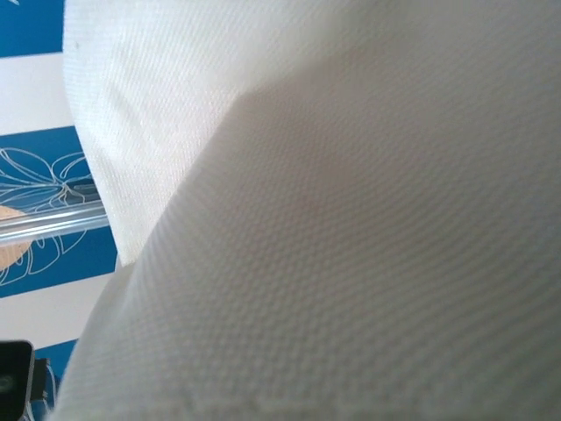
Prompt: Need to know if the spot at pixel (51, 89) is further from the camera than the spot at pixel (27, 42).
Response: yes

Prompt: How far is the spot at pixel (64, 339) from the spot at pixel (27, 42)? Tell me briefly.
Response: Straight line: 20.4 inches.

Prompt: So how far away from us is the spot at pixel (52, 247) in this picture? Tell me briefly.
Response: Its depth is about 26.6 inches.

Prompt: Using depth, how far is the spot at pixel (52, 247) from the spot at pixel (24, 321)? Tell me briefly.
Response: The distance is about 5.5 inches.

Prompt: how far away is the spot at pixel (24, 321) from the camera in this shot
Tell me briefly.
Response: Estimated at 24.7 inches.

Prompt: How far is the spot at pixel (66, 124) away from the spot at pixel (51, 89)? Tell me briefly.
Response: 2.7 inches or so.

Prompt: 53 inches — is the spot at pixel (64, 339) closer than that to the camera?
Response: yes

